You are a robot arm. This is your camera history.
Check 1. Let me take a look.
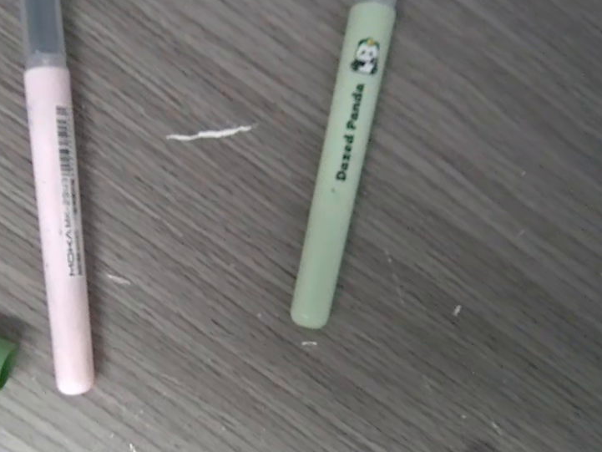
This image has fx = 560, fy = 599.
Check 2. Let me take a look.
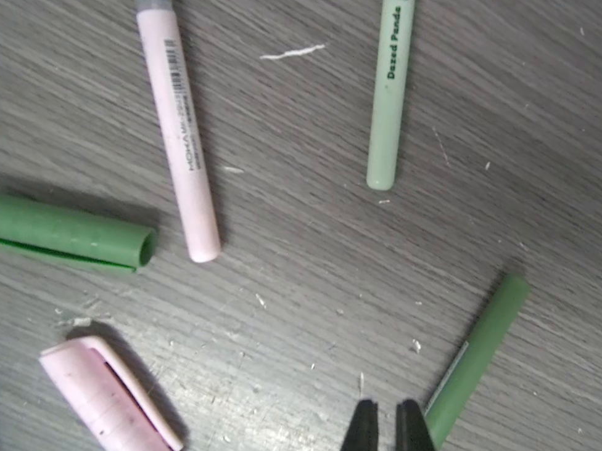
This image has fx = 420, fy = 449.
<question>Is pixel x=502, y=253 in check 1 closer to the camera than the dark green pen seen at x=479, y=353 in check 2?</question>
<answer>No</answer>
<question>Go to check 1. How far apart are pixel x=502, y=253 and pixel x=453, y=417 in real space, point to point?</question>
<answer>45mm</answer>
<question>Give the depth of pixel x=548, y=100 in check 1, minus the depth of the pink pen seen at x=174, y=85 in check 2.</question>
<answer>33mm</answer>
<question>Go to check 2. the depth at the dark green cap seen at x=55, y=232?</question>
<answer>155mm</answer>
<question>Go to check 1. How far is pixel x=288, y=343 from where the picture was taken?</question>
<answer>158mm</answer>
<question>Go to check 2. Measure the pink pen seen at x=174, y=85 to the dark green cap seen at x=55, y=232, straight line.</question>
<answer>59mm</answer>
